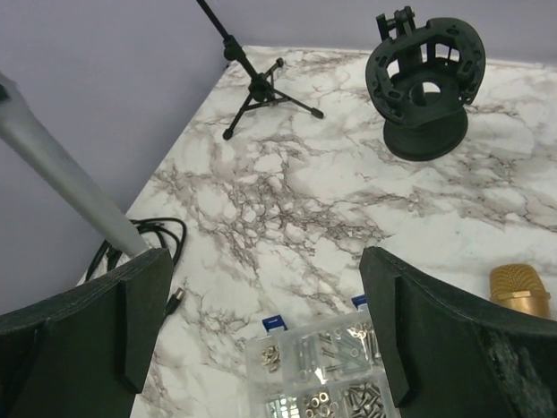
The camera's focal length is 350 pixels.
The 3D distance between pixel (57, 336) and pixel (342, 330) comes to 38.0 centimeters.
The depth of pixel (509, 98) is 45.4 centimeters.
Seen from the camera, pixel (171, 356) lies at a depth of 52.0 centimeters.
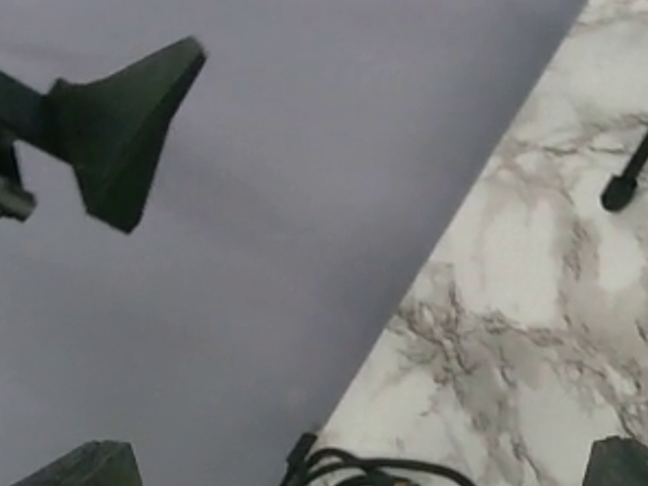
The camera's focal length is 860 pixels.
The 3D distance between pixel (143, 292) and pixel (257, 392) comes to 11.8 centimeters.
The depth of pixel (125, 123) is 34.2 centimeters.
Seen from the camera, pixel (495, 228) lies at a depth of 57.0 centimeters.
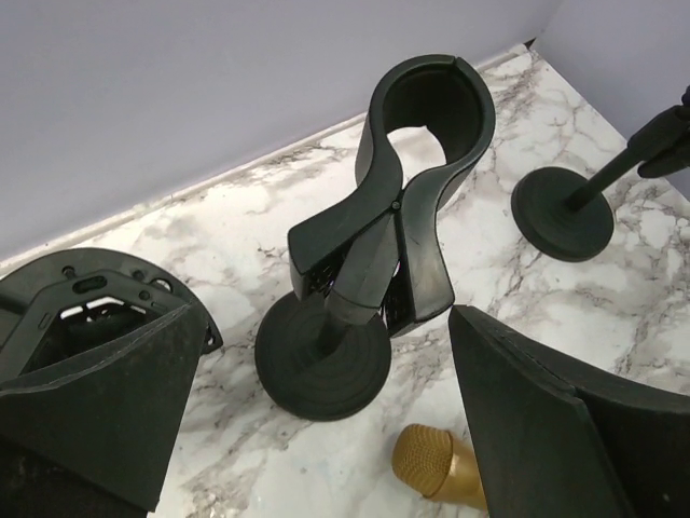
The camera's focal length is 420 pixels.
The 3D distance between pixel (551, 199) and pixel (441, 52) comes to 20.6 centimeters.
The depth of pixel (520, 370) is 9.2 centimeters.
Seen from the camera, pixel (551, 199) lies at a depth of 43.6 centimeters.
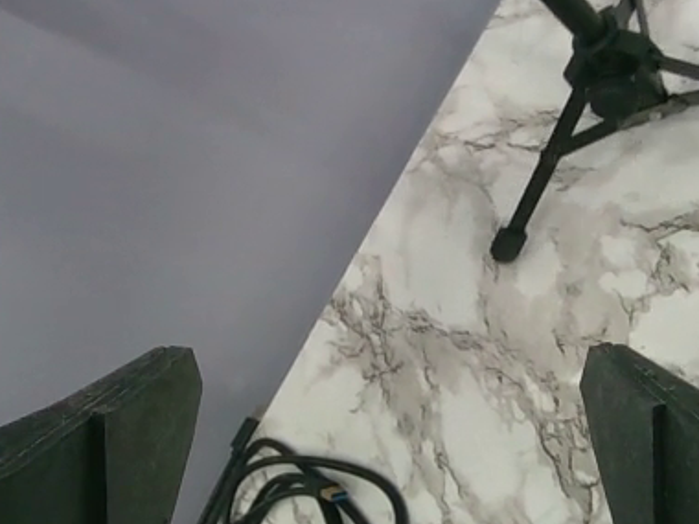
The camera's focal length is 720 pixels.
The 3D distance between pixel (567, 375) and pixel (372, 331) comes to 16.5 centimeters.
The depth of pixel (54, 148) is 47.2 centimeters.
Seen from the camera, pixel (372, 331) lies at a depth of 48.3 centimeters.
